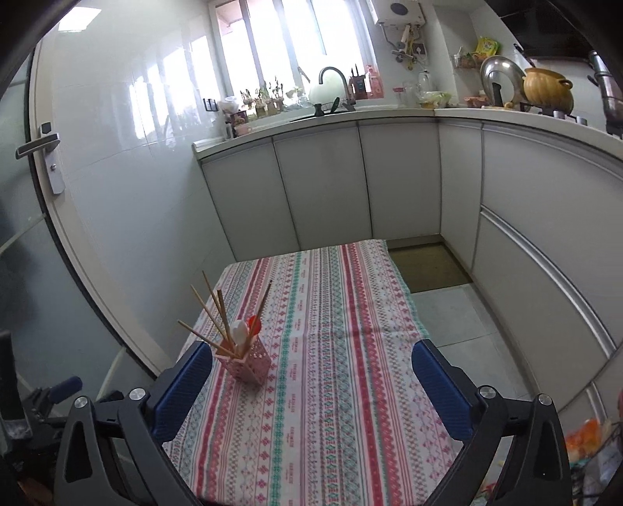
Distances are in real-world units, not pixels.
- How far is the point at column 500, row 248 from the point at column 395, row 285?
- 462 millimeters
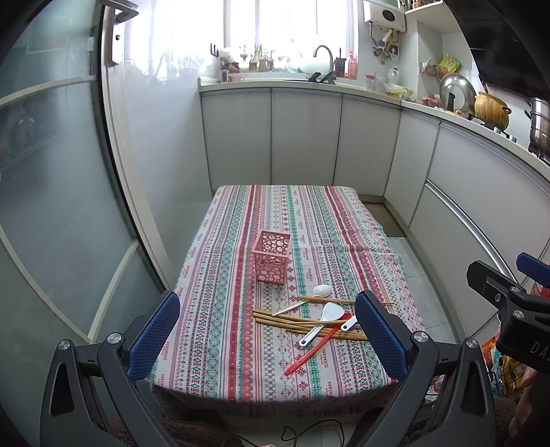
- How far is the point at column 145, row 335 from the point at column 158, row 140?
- 772 millimeters
